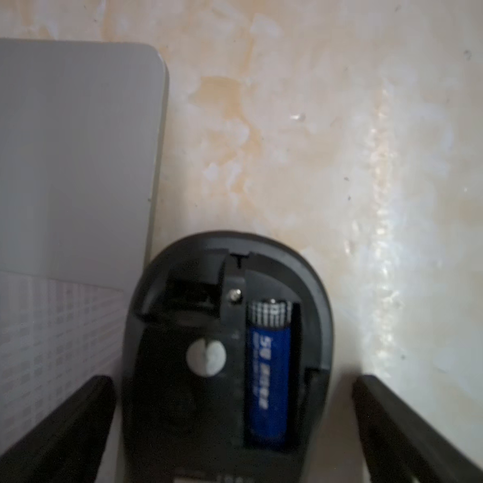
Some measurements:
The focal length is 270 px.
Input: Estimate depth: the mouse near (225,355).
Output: It's 2.8 in away.
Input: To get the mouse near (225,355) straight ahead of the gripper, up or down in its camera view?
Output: The answer is up.
